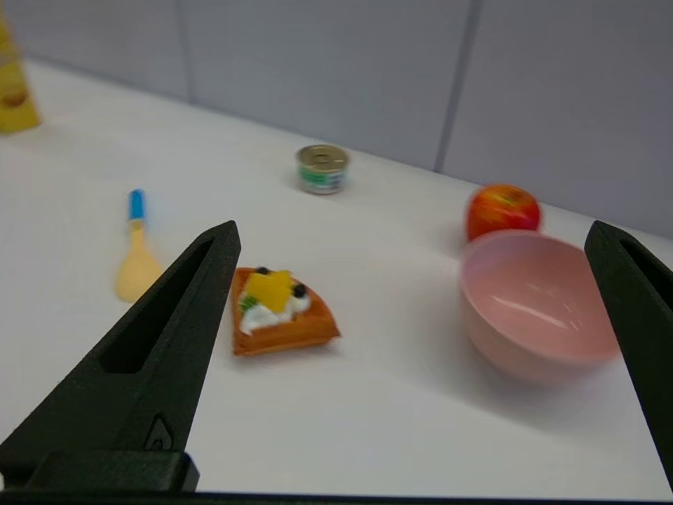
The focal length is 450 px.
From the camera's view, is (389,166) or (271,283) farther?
(389,166)

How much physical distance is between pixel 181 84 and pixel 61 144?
205mm

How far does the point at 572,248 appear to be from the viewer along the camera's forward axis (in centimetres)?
40.9

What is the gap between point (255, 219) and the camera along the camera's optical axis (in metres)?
0.55

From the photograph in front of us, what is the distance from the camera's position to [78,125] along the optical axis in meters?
0.69

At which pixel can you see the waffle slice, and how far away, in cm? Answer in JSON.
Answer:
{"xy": [280, 311], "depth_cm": 37.8}

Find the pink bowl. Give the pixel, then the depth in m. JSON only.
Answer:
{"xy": [536, 308], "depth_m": 0.428}

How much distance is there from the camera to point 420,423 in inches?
13.99

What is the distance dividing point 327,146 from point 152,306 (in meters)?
0.52

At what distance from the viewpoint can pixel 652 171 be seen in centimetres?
50.9

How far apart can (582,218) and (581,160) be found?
0.262 ft

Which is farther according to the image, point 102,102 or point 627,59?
point 102,102

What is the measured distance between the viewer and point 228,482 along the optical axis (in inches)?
12.51

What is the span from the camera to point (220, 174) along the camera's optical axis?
0.62 metres

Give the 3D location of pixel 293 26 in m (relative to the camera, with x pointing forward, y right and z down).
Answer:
(0.598, -0.055, -0.297)

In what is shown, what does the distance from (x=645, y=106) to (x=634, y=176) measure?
0.293 feet

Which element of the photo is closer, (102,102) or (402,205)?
(402,205)

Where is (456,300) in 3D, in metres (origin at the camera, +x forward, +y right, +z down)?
(0.458, 0.123, 0.049)

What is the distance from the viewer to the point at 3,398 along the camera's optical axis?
0.36 meters
